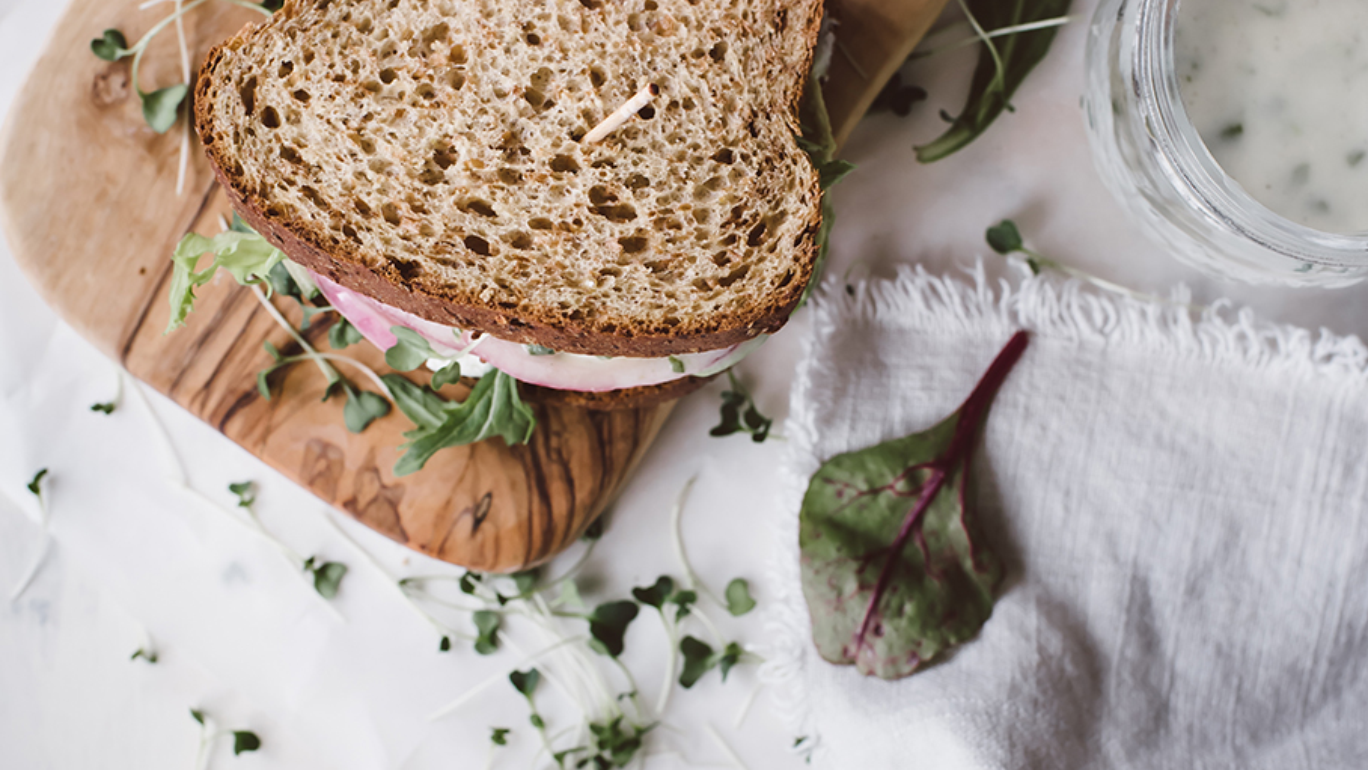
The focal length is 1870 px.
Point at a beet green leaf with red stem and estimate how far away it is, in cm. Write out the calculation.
Location: (901, 544)
Endpoints: (861, 666), (1022, 332)
Size in the image = sqrt((1022 - 861)**2 + (666 - 332)**2) = 371 px
Real size ~ 7.2 cm
Distance = focal length * real size / size in the image = 1870 * 7.2 / 371 = 36.3 cm
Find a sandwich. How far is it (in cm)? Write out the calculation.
Location: (535, 113)
Endpoints: (196, 86), (829, 140)
Size in the image = sqrt((829 - 196)**2 + (140 - 86)**2) = 635 px
Real size ~ 11.5 cm
Distance = focal length * real size / size in the image = 1870 * 11.5 / 635 = 33.9 cm
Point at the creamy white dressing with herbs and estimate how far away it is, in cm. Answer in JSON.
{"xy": [1317, 67], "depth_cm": 35.0}
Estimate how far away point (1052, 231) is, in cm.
37.9
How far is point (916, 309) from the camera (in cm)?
37.4
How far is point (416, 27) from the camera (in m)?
0.338
